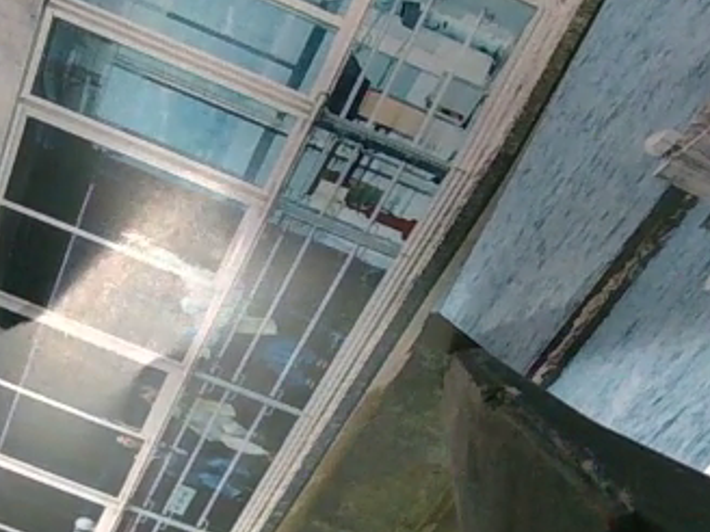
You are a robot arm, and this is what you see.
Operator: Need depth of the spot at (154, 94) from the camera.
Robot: 12.9cm
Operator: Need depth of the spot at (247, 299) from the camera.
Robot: 14.7cm
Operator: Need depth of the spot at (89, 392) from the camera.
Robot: 15.9cm
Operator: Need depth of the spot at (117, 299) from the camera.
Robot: 14.8cm
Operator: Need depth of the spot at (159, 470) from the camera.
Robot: 16.8cm
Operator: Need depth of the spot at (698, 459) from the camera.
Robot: 16.2cm
